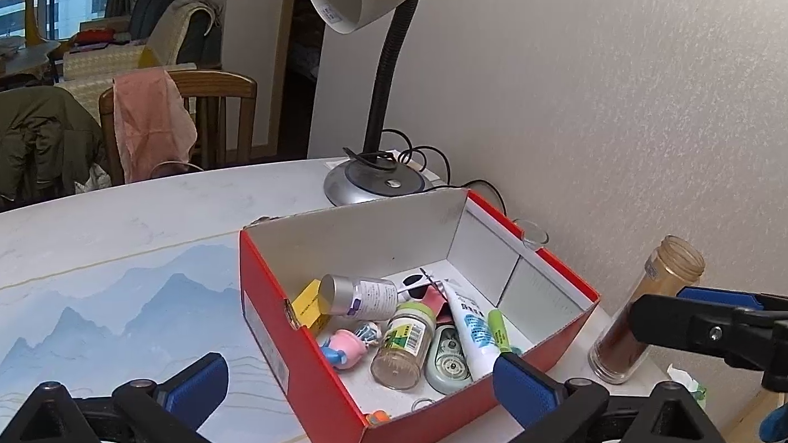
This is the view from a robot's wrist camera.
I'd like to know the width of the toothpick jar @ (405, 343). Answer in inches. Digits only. 1.7
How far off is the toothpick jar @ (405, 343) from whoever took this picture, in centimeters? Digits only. 36.7
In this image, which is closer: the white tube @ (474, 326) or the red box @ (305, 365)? red box
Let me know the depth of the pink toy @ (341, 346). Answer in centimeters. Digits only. 37.3
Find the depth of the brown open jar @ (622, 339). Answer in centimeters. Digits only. 40.0
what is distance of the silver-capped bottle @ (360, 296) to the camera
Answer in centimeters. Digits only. 38.5
